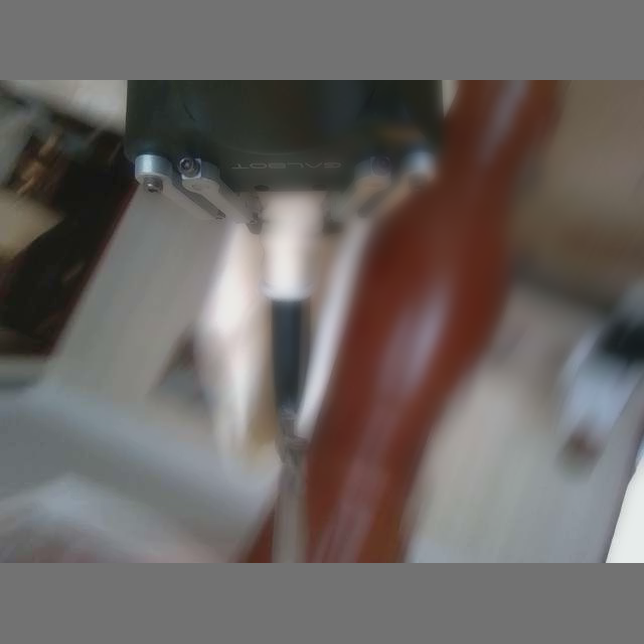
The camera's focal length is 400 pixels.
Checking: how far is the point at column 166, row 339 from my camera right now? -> About 309 centimeters.
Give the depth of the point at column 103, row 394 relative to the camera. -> About 305 centimeters.
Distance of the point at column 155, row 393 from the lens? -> About 300 centimeters.
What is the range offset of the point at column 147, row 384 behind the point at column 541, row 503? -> About 40 centimeters.
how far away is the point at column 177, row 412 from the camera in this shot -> About 298 centimeters.
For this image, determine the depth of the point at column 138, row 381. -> About 302 centimeters.
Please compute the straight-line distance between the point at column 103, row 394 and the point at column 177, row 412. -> About 62 centimeters.
